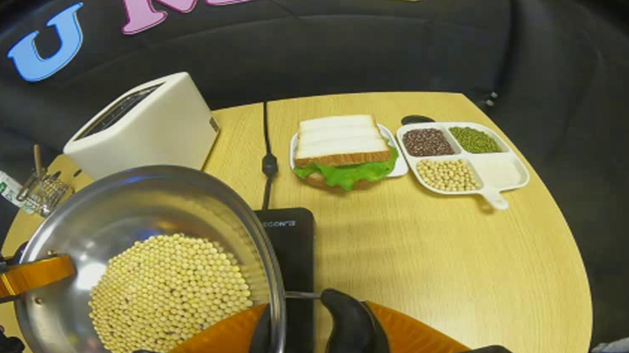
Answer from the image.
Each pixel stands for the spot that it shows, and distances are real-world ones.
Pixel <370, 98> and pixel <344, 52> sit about 16.3 centimetres from each other.
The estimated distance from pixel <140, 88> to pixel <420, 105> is 45.6 centimetres.
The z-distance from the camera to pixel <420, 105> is 40.3 centimetres.
